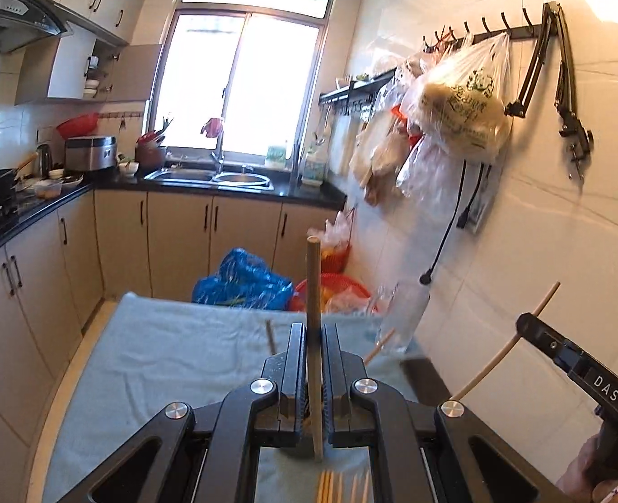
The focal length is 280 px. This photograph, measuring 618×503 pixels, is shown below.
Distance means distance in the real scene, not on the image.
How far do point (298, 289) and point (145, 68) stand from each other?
1821 millimetres

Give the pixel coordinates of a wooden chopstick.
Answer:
(313, 283)

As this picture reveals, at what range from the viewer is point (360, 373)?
8.8 cm

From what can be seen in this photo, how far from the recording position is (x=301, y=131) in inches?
72.68

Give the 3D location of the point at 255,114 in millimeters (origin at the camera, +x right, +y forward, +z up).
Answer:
(-387, 1789, 975)

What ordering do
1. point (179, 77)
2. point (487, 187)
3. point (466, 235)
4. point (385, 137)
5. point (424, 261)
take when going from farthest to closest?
point (179, 77), point (385, 137), point (424, 261), point (466, 235), point (487, 187)

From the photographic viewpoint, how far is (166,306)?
22.01 inches

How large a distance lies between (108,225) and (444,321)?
1.650 m

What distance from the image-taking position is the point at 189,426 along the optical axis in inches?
2.31

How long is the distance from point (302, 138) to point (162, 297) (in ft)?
4.599

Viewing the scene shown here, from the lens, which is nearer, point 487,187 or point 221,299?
point 487,187

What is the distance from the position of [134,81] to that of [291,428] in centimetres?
217.2

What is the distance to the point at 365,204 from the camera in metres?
1.270

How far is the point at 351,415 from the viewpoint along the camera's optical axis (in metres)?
0.070

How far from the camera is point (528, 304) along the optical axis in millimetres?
443

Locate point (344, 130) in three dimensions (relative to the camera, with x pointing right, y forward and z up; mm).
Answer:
(209, 1522, 716)

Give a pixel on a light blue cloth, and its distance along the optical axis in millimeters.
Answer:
(158, 365), 410 millimeters

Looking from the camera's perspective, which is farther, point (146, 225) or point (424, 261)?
point (146, 225)

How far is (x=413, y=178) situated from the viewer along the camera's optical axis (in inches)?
27.49
